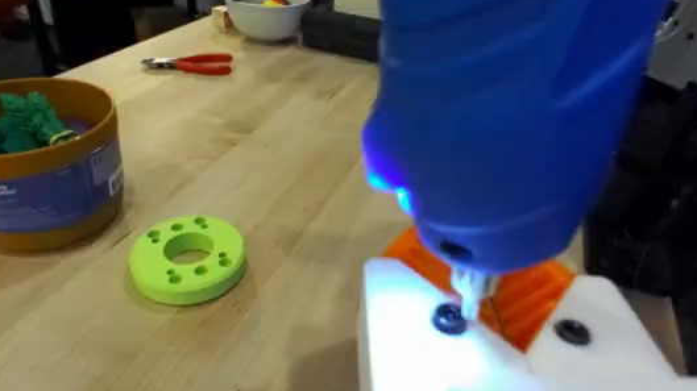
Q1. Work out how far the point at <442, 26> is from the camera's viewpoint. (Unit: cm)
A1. 7.2 cm

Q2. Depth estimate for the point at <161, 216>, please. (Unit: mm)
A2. 438 mm

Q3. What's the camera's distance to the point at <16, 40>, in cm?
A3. 312.1 cm

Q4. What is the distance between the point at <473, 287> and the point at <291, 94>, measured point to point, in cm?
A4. 60.6 cm

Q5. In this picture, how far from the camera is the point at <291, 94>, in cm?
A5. 68.7 cm

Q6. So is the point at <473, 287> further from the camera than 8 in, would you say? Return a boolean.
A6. false

